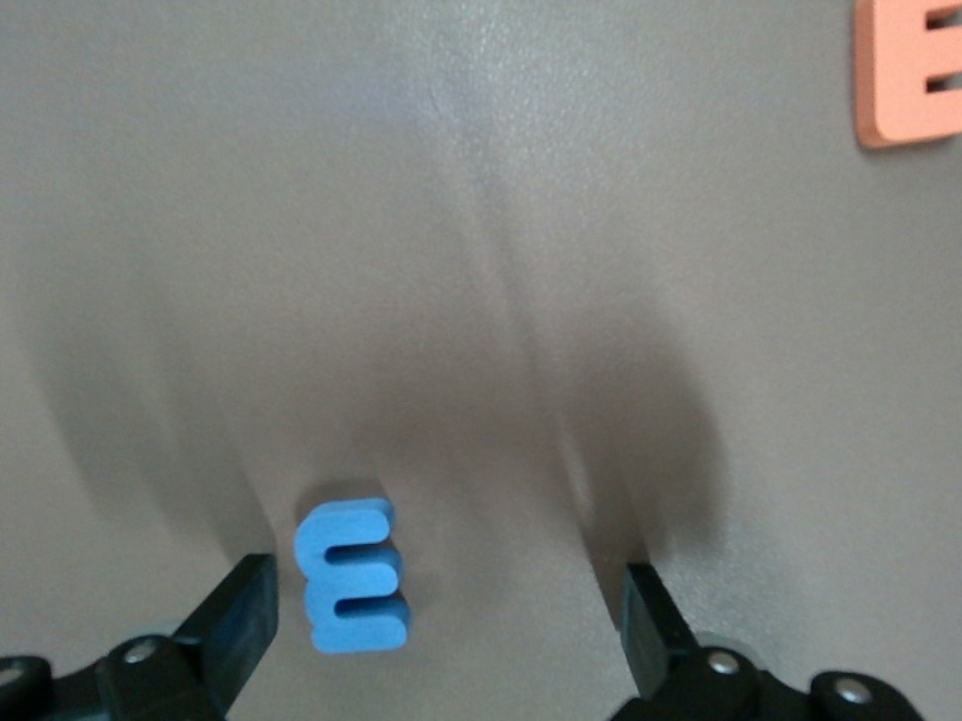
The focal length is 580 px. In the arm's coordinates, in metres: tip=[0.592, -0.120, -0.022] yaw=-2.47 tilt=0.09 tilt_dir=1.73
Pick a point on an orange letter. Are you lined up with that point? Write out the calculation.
Orange letter: pixel (904, 53)
Where the gripper would land: (449, 587)
Error right in the image ≈ 0.096 m
Error up in the image ≈ 0.128 m
Image right, in the arm's axes = (cos(yaw), sin(yaw)) = (cos(-2.47), sin(-2.47)) = (-0.783, -0.622)
Image up, in the arm's axes = (-sin(yaw), cos(yaw)) = (0.622, -0.783)
Move = error right × image right + error up × image up = 0.096 × (-0.783, -0.622) + 0.128 × (0.622, -0.783) = (0.004, -0.160) m
New position = tip + move = (0.592, -0.120) + (0.004, -0.160) = (0.596, -0.280) m
Distance to move = √(0.004² + (-0.160)²) = 0.160 m
Lined up (within 0.02 m)? 0.160 ≥ 0.02, so no
